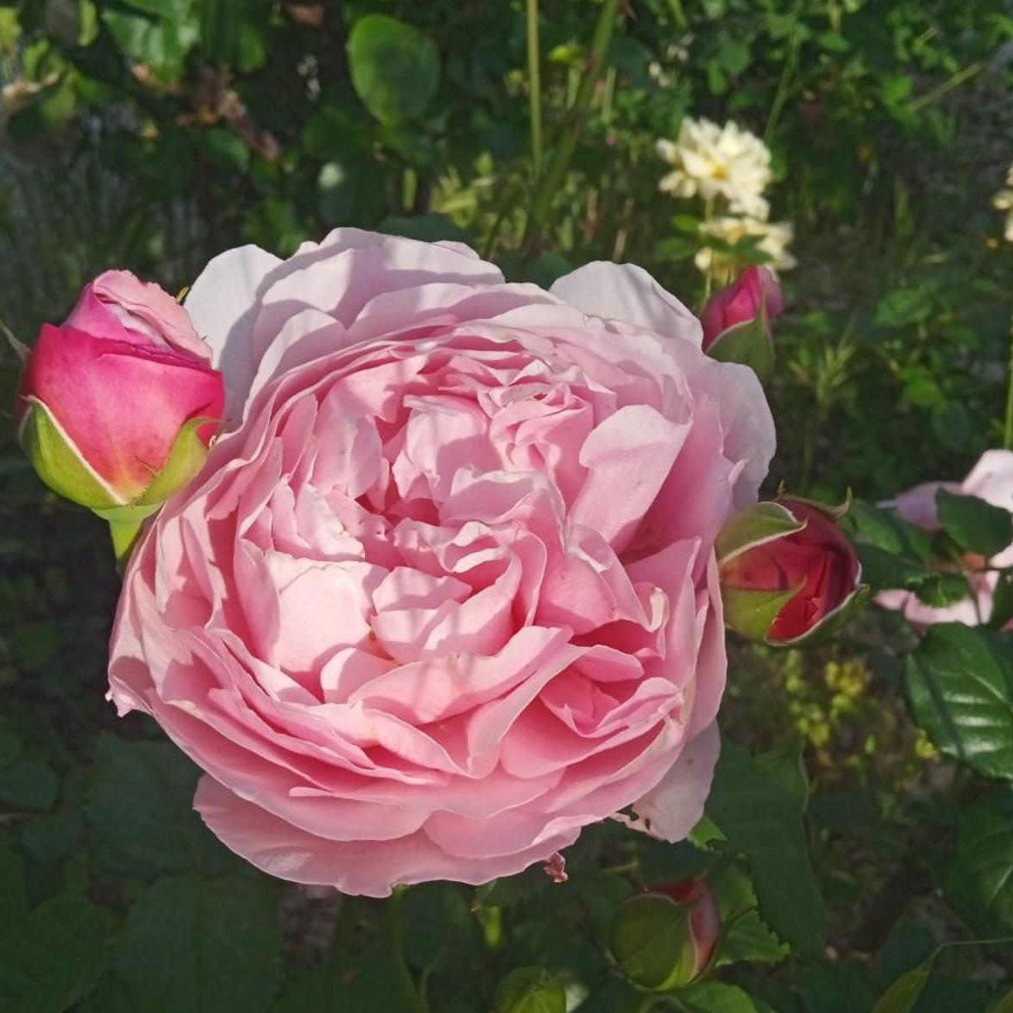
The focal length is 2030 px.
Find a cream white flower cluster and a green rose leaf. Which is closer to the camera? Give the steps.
Cream white flower cluster: pixel (730, 188), depth: about 88.3 cm
Green rose leaf: pixel (200, 965), depth: about 38.8 cm
Compare the depths: 38.8 < 88.3
Closer: green rose leaf
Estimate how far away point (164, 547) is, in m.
0.325
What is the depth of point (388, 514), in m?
0.345
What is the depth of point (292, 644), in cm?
32.7
